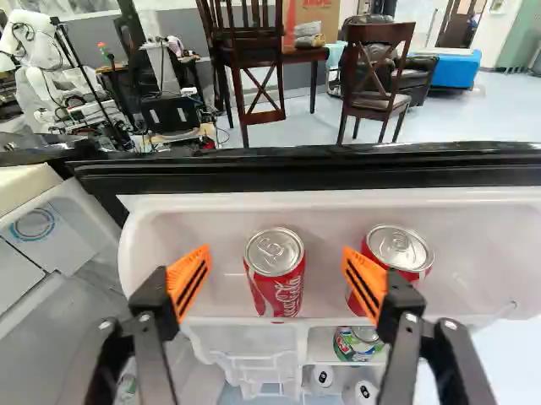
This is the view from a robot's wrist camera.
Please tell me the depth of the spot at pixel [333, 218] as seen from the camera.

approximately 0.20 metres

In three-dimensional space, how far apart are the spot at pixel [319, 197] and the spot at pixel [78, 87]?

approximately 2.59 metres

which is nearer, the spot at pixel [289, 35] or the spot at pixel [319, 197]

the spot at pixel [319, 197]

Which sits further from the lens, the spot at pixel [134, 62] or the spot at pixel [463, 99]?

the spot at pixel [463, 99]

If you stretched a string from the spot at pixel [287, 186] straight to the spot at pixel [289, 35], how long would it be?

approximately 2.25 metres

